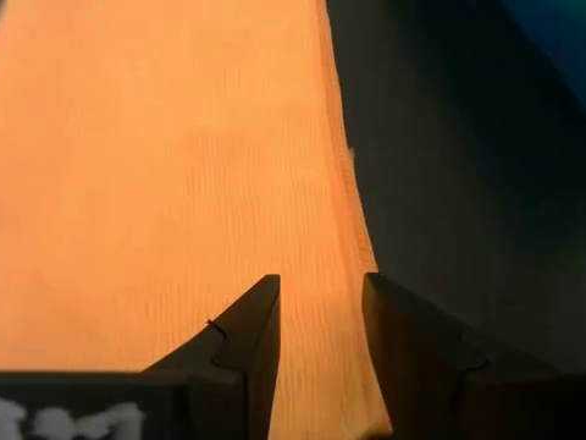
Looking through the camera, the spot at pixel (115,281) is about five inches away.
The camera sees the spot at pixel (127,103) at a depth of seven inches.
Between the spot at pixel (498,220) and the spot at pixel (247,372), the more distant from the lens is the spot at pixel (498,220).
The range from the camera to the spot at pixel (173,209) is six inches.
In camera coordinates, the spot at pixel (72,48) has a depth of seven inches.
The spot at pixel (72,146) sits six inches from the camera.
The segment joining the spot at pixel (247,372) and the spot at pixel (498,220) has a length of five inches.
